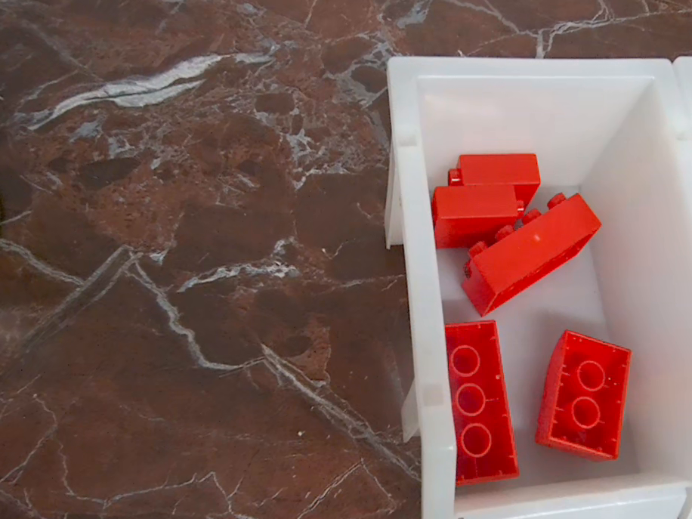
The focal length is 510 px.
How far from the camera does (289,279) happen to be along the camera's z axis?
0.26 m

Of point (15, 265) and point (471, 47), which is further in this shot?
point (471, 47)

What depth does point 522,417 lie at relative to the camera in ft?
0.74

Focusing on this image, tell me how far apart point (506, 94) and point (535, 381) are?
0.12 m

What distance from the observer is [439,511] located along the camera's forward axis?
162 millimetres

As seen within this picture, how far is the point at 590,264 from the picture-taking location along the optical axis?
25.4cm

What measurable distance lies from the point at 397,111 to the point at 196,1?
0.18 meters

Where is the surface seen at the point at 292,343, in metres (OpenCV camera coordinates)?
(-0.023, 0.038, 0.245)

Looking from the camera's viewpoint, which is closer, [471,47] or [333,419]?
[333,419]

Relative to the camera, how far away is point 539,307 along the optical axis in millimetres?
246

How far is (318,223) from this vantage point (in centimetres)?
26.9

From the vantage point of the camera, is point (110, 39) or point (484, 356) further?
point (110, 39)

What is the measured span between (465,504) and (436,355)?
0.06 meters

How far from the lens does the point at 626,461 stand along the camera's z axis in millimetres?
214

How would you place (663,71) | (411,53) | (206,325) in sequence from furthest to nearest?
(411,53) > (206,325) > (663,71)

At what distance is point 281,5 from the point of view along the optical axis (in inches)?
12.74

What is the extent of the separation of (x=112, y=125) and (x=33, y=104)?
0.04 m

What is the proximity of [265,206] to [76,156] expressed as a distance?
0.313 feet

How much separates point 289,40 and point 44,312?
183mm

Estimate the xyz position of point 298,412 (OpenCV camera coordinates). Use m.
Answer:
(-0.020, 0.066, 0.233)

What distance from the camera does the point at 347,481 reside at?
0.22 m

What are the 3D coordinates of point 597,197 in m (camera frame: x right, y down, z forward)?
(0.131, -0.030, 0.252)

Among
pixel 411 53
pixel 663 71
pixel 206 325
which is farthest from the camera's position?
pixel 411 53
